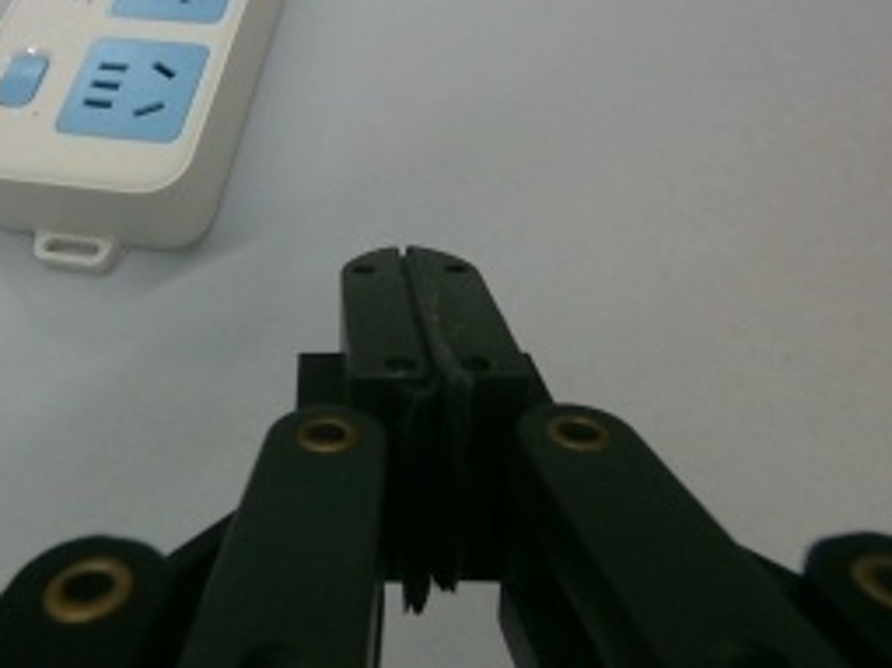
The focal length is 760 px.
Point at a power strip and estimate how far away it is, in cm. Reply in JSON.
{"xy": [89, 141], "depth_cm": 19.3}
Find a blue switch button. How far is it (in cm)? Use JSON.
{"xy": [19, 82], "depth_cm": 20.4}
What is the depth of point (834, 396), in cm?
17.9
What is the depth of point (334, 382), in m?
0.088
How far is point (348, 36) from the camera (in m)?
0.245
